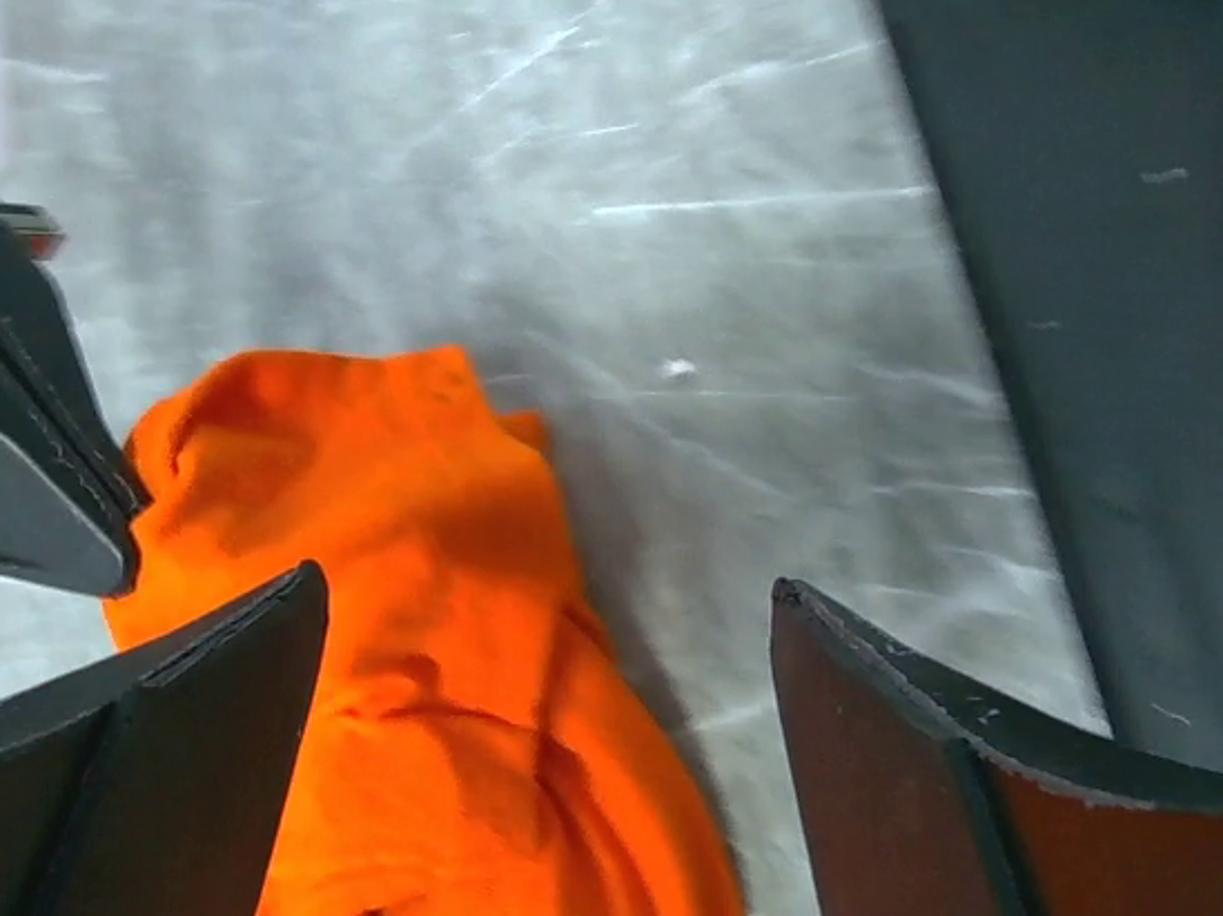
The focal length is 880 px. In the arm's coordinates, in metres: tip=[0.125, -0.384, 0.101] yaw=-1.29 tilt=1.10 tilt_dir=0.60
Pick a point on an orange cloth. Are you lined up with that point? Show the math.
Orange cloth: at (502, 852)
Going straight down, the gripper lands at: (740, 597)
Error right in the image ≈ -0.038 m
Error up in the image ≈ -0.057 m
Image right, in the arm's axes = (cos(yaw), sin(yaw)) = (cos(-1.29), sin(-1.29)) = (0.277, -0.961)
Image up, in the arm's axes = (-sin(yaw), cos(yaw)) = (0.961, 0.277)
Move = error right · image right + error up · image up = -0.038 · (0.277, -0.961) + (-0.057) · (0.961, 0.277) = (-0.065, 0.021) m
Goal = tip + move = (0.125, -0.384) + (-0.065, 0.021) = (0.060, -0.363) m
Length of the move = √((-0.065)² + 0.021²) = 0.068 m
Lined up (within 0.02 m)? 0.068 ≥ 0.02, so no
